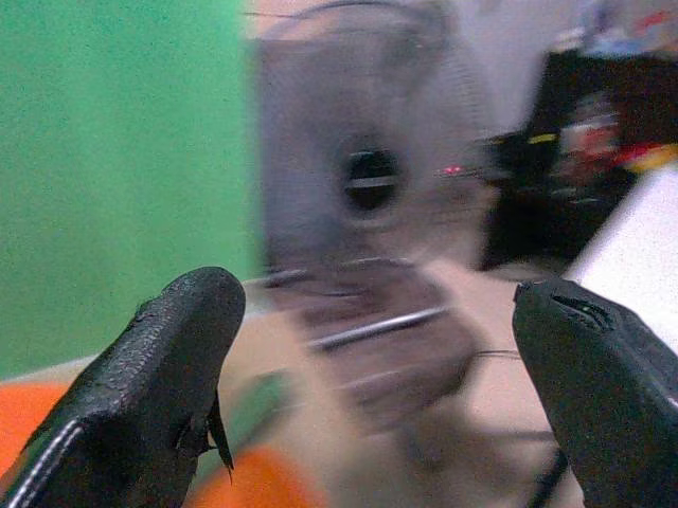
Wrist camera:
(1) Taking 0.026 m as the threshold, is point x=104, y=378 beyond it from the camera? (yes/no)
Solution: yes
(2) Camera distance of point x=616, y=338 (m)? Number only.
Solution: 0.068
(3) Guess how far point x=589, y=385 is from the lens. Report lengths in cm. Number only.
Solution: 7.4
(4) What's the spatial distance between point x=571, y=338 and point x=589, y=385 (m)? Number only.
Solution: 0.008
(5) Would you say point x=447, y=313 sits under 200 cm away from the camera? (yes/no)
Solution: yes
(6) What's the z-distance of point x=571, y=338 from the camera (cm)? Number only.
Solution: 7.8
